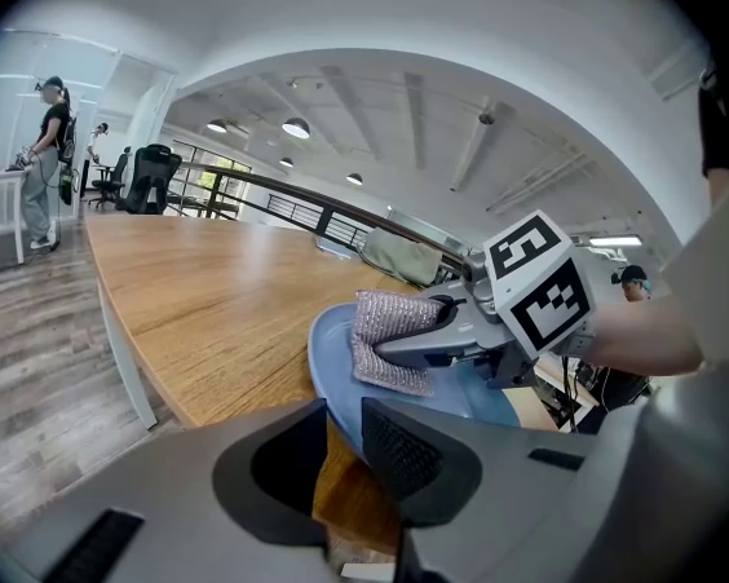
So how far away from us is the scrubber seen at (384, 316) in this picture? Say it as you would aloud. Answer: nineteen centimetres
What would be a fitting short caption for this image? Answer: Gripper wiping a blue dish
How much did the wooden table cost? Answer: The photo can't tell us what the table cost.
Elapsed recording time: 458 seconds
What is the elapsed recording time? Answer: The elapsed recording time is 458 seconds.
Next, the distance between the scrubber seen at (384, 316) and the surface at (191, 157). Say it as you would aloud. Answer: seven hundred thirty-six centimetres
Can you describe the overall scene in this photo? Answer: The view from a gripper shows a wooden table in a bright indoor workspace with white walls and ceiling lamps. Another gripper with black-and-white square markers is holding a textured pad against a blue dish. A few people and some black office chairs can be seen in the background.
